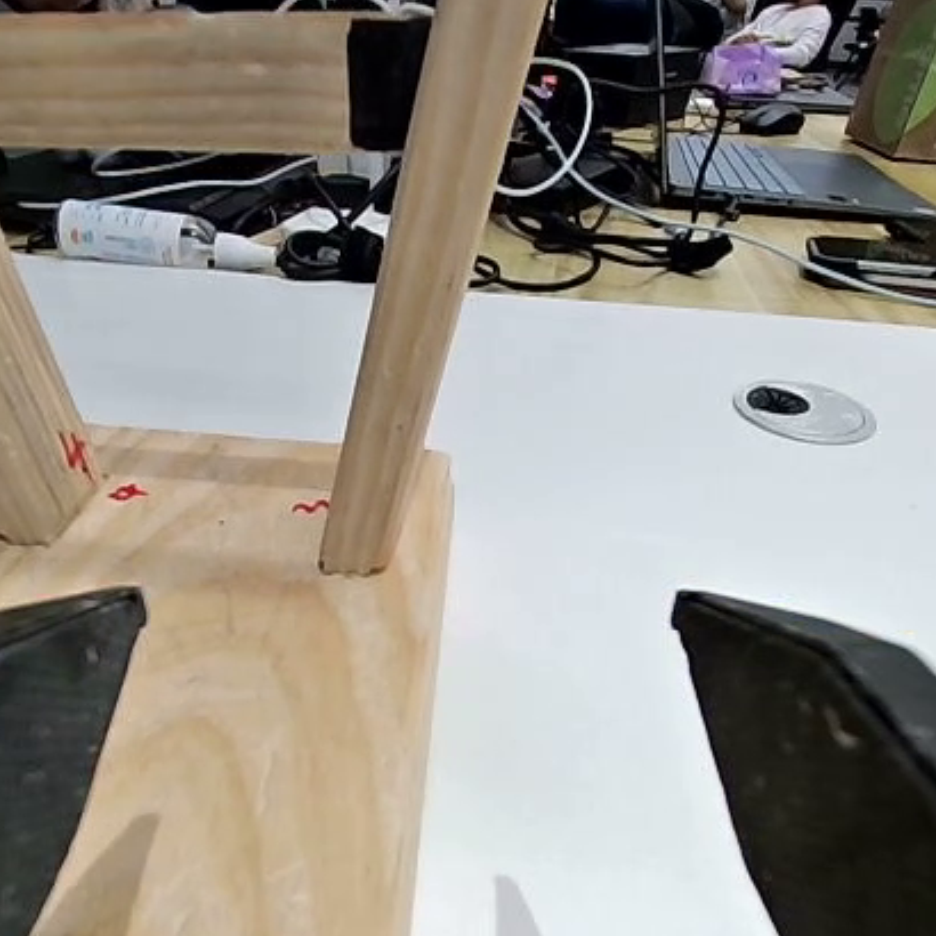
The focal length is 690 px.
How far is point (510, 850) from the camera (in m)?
0.154
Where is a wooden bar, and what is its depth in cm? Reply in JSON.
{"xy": [489, 17], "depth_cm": 12.2}
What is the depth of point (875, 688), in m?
0.063
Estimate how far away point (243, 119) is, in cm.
14.6
